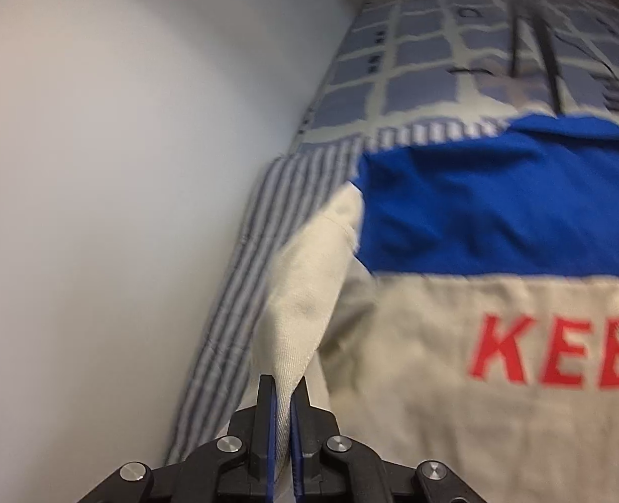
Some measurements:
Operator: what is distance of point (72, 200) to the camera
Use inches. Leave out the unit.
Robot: 11.9
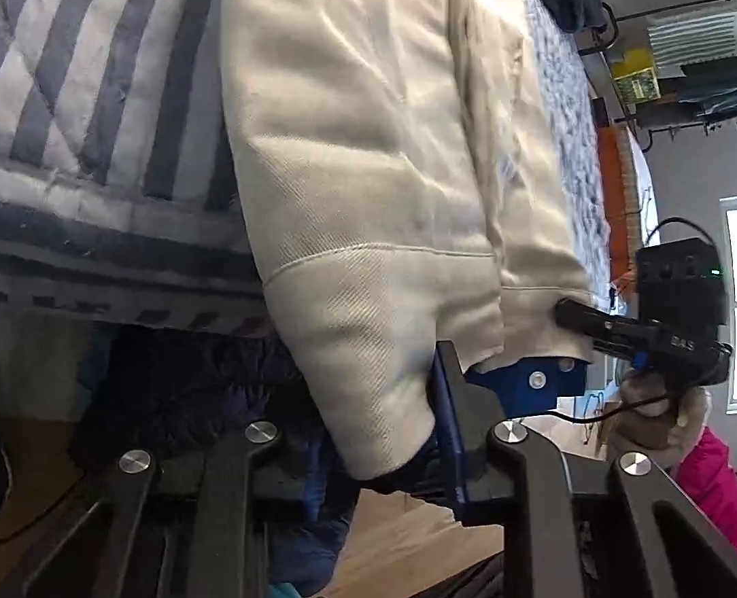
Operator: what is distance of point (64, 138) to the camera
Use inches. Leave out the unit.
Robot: 3.6
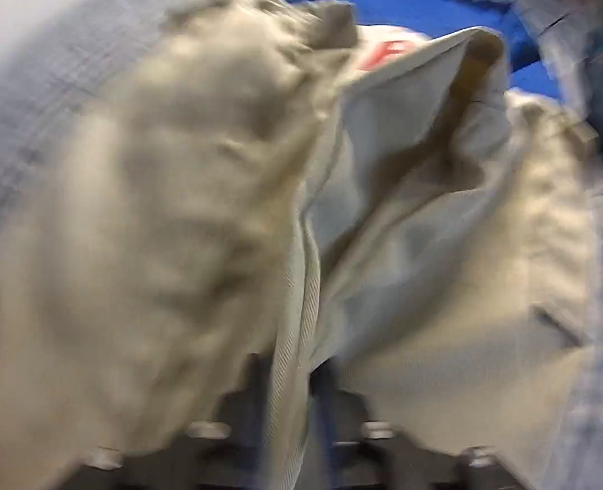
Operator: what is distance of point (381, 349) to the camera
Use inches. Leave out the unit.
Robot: 5.1
